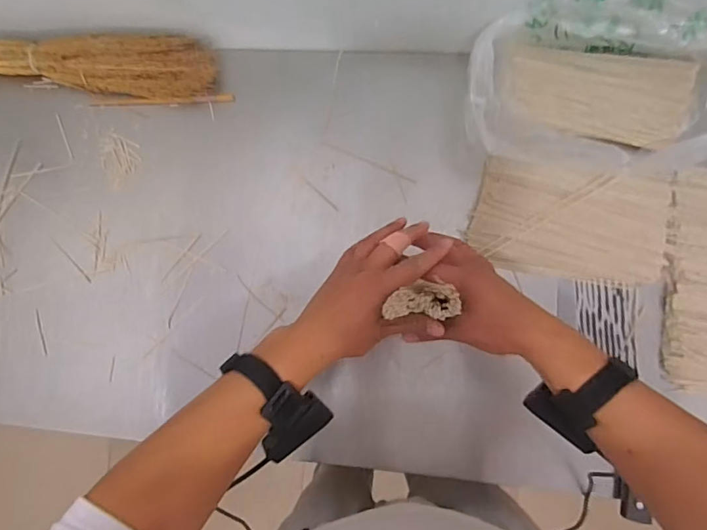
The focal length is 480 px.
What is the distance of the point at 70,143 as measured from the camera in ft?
2.378

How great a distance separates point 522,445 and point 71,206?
806mm

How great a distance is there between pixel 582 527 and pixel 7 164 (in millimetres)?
1016

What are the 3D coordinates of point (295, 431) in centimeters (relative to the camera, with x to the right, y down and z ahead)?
(-5.5, 15.6, 45.0)

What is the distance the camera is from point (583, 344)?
44.7 cm

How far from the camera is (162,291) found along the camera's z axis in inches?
27.51

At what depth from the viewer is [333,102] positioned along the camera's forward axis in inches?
28.23

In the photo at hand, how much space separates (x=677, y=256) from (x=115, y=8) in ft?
2.787

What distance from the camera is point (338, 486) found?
0.791 meters

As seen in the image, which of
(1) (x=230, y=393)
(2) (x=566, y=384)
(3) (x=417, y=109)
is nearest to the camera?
(1) (x=230, y=393)

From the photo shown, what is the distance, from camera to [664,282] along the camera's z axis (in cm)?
67.9

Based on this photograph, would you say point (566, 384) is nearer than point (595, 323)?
Yes

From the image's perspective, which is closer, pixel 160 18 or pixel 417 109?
pixel 160 18

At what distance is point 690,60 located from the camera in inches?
25.70

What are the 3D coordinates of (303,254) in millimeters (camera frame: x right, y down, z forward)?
(-75, -16, 705)

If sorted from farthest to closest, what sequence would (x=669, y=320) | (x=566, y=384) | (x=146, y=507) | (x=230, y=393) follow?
(x=669, y=320) > (x=566, y=384) > (x=230, y=393) > (x=146, y=507)

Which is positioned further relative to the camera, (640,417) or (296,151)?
(296,151)

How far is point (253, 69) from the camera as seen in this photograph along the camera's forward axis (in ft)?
2.376

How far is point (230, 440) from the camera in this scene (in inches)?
14.53

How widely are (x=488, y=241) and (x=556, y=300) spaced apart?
0.124 meters

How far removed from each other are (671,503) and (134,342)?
64.5cm

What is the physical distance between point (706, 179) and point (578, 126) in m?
0.191

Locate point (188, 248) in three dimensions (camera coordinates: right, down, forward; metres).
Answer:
(-0.247, -0.024, 0.702)
